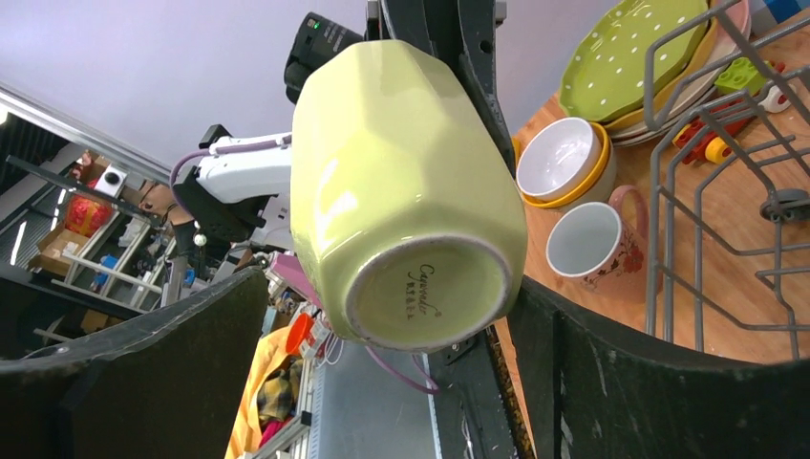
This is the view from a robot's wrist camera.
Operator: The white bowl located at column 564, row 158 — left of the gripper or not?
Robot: No.
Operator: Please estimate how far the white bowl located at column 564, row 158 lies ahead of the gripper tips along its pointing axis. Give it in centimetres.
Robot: I'd say 30 centimetres.
